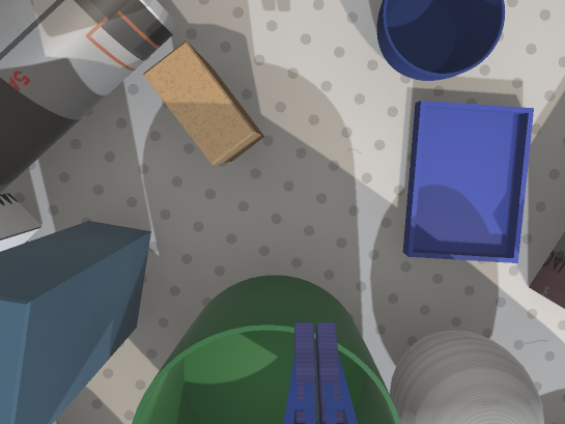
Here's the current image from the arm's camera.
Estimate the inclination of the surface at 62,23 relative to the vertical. About 63 degrees.
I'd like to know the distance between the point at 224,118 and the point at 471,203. About 14.1 centimetres.
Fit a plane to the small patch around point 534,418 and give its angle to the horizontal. About 42 degrees.
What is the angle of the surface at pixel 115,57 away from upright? About 21 degrees.
